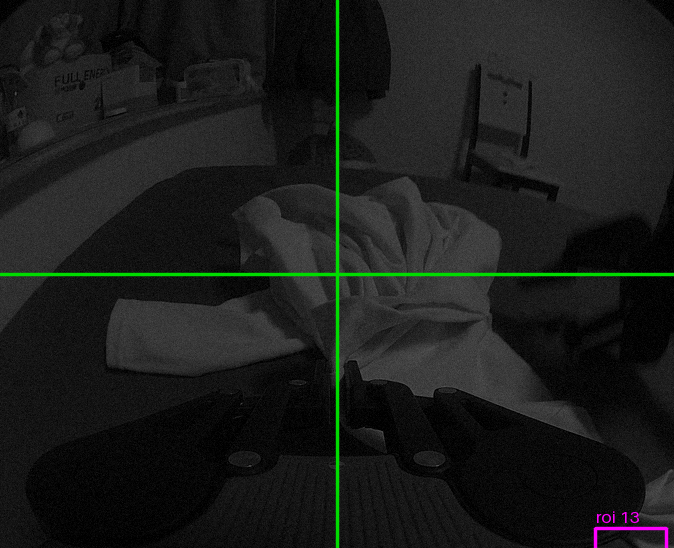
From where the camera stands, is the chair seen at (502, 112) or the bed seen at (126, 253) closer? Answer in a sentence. The bed is closer to the camera.
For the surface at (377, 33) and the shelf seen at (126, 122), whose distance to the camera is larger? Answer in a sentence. The surface at (377, 33) is farther.
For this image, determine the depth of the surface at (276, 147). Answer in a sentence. I'd estimate 59.1in.
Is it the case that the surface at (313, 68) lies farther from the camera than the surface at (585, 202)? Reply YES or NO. NO.
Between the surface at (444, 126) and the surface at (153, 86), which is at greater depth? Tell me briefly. the surface at (444, 126)
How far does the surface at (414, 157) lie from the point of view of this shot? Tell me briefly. About 64.1in.
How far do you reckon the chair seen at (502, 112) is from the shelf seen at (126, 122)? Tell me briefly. 66.8in
